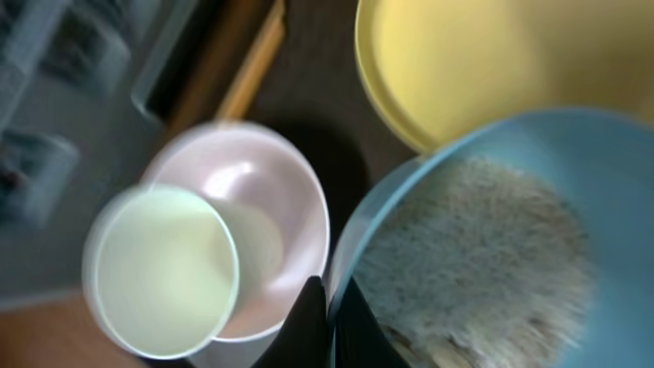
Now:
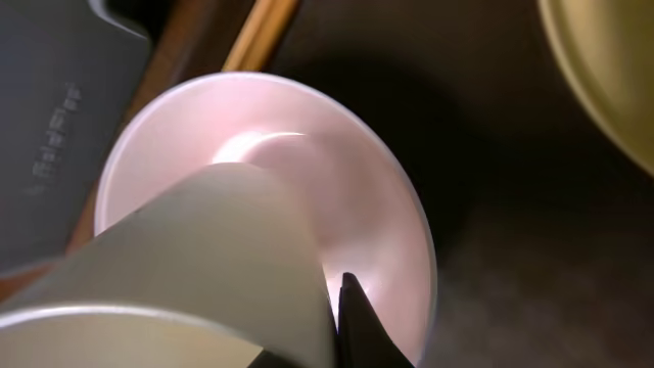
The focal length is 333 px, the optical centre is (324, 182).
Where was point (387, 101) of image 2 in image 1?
[307, 144]
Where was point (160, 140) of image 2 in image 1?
[178, 170]
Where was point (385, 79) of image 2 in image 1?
[305, 132]
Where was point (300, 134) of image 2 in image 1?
[260, 166]
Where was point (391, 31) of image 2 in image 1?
[305, 107]
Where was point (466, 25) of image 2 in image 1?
[343, 101]
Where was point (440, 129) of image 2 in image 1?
[338, 155]
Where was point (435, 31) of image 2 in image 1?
[328, 105]
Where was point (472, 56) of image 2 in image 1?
[348, 116]
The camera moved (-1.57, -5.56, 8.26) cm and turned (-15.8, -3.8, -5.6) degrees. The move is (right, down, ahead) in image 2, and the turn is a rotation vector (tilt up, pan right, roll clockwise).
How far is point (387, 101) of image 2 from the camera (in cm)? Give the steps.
In image 1: (307, 144)
Lens distortion: small
Without the rotation = (307, 144) rotated by (15.8, 3.8, 5.6) degrees = (338, 45)
Disparity in y = 45 - 101 = -56 px
Pixels from centre = 45 - 182 = -137 px
Depth = (focal length × move down - pixels from centre × move ahead) / disparity = (333 × (-5.56) - (-137) × 8.26) / (-56) = (-1851.48 - (-1131.62)) / (-56) = -719.86 / (-56) = 12.9 cm
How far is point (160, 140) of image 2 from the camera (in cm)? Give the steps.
In image 1: (178, 170)
Lens distortion: small
Without the rotation = (178, 170) rotated by (15.8, 3.8, 5.6) degrees = (203, 63)
Disparity in y = 63 - 140 = -77 px
Pixels from centre = 63 - 182 = -119 px
Depth = (focal length × move down - pixels from centre × move ahead) / disparity = (333 × (-5.56) - (-119) × 8.26) / (-77) = (-1851.48 - (-982.94)) / (-77) = -868.54 / (-77) = 11.3 cm
